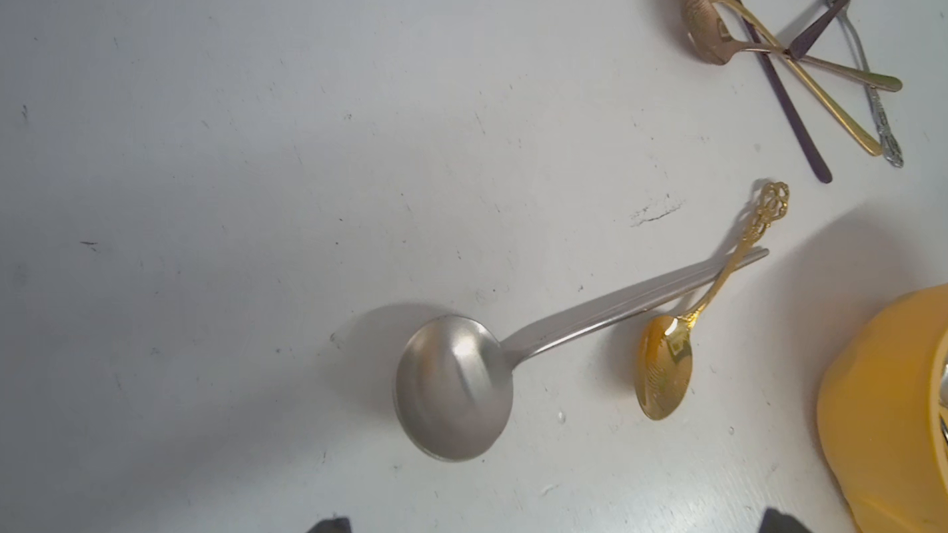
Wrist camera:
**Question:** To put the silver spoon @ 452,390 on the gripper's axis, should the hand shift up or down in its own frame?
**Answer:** down

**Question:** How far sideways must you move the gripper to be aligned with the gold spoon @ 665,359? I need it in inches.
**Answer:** right by 2.6

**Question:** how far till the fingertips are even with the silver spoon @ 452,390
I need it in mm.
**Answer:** 75

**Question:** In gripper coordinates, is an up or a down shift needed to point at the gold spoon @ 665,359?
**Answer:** down

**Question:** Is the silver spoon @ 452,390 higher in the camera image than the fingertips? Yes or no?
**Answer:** Yes

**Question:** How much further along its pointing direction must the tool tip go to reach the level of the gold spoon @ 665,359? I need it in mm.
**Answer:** 106

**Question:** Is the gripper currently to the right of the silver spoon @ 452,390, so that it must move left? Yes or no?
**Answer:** Yes

